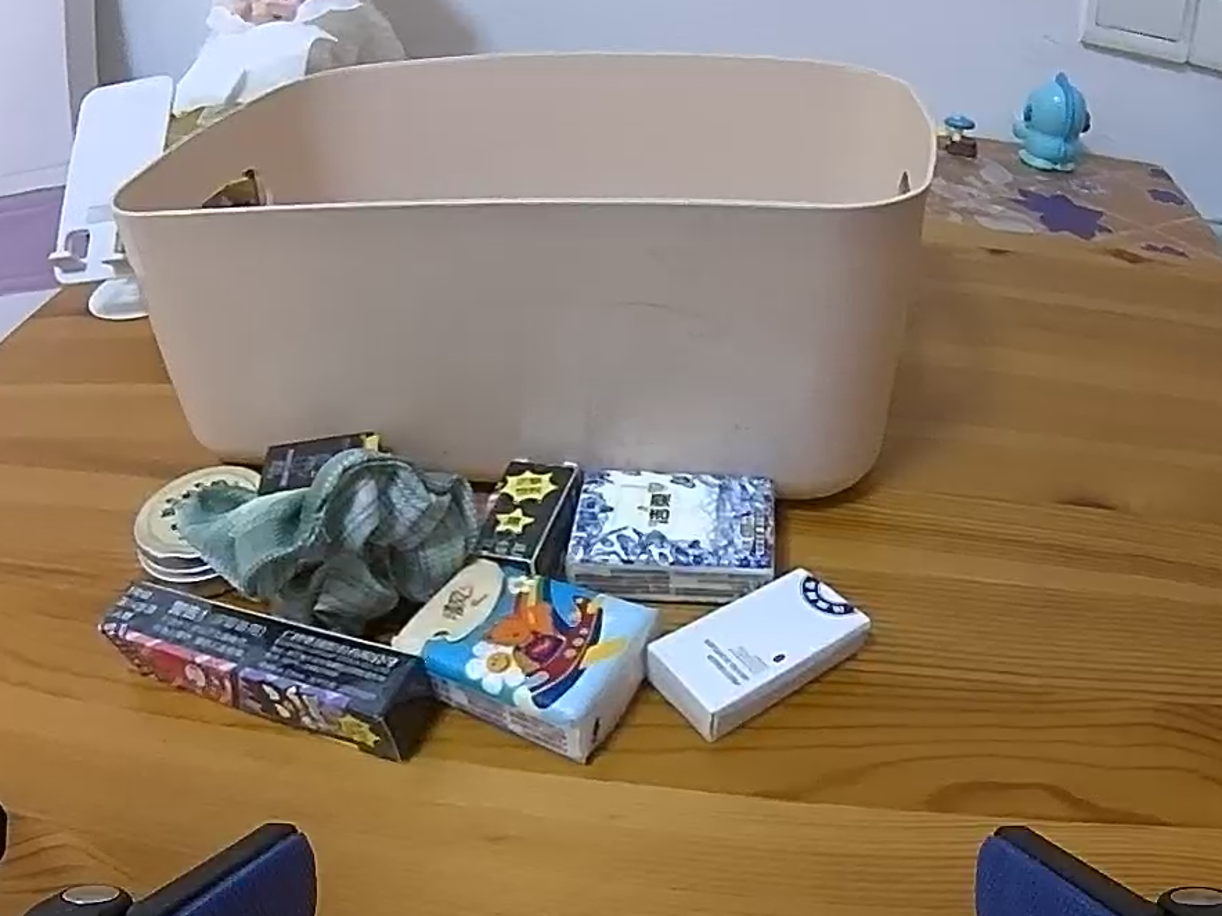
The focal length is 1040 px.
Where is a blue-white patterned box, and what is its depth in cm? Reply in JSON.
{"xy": [648, 533], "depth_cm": 32.3}
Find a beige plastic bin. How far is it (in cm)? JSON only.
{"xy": [494, 259], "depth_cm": 29.5}
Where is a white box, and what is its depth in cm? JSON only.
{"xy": [771, 639], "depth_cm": 29.7}
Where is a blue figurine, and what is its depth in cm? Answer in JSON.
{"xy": [1055, 115], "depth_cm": 62.5}
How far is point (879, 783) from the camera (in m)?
0.276
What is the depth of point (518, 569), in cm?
31.5
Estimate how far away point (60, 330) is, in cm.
51.3
